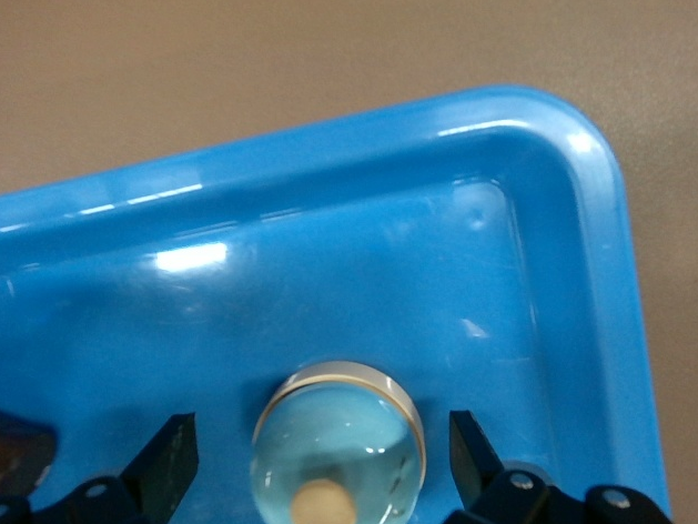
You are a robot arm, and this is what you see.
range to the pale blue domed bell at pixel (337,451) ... 13.4 cm
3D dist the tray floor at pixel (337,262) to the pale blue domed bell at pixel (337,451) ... 6.6 cm
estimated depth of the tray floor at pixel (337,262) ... 16.3 cm
